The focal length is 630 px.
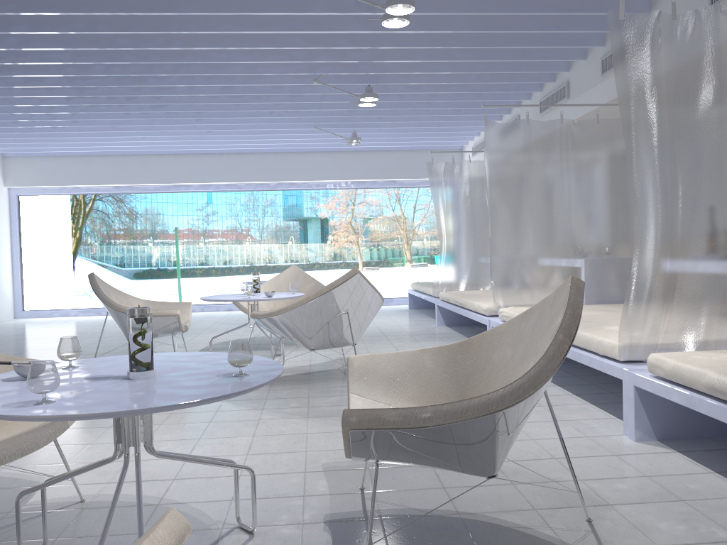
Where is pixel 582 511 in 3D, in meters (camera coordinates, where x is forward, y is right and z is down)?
(2.02, 0.70, 0.77)

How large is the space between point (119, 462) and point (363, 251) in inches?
361

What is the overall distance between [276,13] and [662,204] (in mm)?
2770

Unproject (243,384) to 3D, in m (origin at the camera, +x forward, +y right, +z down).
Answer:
(1.54, -0.29, 0.27)

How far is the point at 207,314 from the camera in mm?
9407

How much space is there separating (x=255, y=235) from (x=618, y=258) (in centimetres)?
766

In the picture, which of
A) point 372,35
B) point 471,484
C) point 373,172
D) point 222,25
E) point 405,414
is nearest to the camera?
point 405,414

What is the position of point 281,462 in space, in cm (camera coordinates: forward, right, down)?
(258, -34, 78)

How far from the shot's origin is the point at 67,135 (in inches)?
320

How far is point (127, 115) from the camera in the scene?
7162mm

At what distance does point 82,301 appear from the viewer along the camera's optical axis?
1132 centimetres

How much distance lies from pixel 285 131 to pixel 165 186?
2.56m

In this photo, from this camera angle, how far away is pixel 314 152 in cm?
979

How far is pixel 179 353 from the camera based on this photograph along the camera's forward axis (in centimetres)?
208

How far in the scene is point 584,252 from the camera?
502 centimetres

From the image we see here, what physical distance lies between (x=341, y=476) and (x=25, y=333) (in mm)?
6600

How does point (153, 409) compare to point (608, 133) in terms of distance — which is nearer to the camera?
point (153, 409)

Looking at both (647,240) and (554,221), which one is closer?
(647,240)

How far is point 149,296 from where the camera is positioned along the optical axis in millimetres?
11406

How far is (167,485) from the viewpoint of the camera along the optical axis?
235 centimetres

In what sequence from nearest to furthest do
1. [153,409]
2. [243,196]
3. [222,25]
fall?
[153,409]
[222,25]
[243,196]

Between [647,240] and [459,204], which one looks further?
[459,204]

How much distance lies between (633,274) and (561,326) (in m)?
1.29
